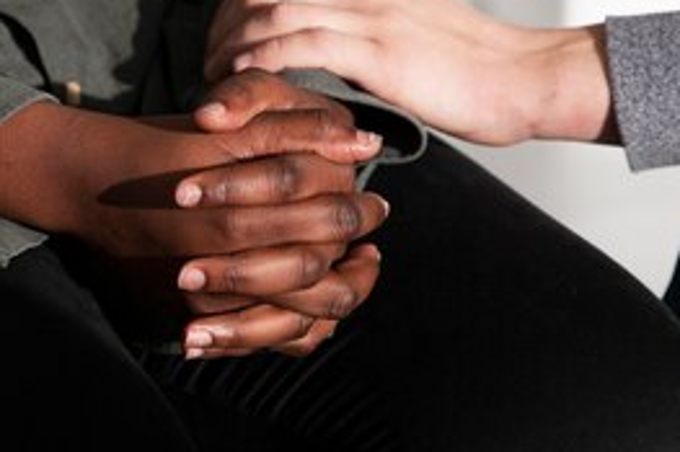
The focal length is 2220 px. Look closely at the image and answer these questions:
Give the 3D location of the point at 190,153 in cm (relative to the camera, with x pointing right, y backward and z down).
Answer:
(-7, -109, -4)

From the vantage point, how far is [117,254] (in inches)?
44.5

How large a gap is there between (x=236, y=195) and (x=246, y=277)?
4cm

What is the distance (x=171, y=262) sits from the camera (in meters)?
1.12

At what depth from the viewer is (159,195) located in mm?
1098

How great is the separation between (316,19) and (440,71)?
81 millimetres

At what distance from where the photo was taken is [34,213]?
44.3 inches

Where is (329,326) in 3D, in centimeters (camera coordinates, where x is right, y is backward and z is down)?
(-1, -114, 5)

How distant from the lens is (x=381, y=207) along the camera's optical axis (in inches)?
45.2

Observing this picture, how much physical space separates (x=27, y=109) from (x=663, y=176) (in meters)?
1.63

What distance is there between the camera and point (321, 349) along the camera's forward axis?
1.16 m

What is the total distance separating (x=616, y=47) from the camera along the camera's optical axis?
4.15 feet

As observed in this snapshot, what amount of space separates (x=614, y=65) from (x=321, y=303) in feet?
0.84

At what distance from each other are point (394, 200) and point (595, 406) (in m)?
0.18

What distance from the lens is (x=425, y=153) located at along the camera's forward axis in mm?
1295

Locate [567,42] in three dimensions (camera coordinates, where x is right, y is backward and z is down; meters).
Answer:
(0.13, -1.29, -0.11)

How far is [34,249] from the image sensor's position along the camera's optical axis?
115 centimetres

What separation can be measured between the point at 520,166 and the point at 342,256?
154 centimetres
